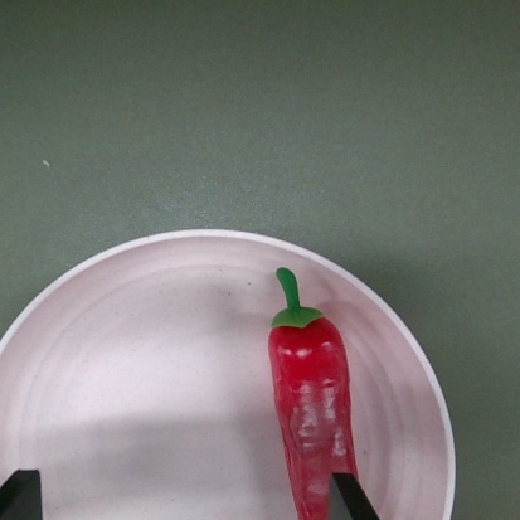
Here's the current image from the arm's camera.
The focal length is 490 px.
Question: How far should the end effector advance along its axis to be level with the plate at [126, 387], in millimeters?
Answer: 54 millimeters

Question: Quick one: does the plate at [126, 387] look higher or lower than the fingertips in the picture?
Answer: higher

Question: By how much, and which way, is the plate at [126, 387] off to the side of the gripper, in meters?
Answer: 0.030 meters to the left

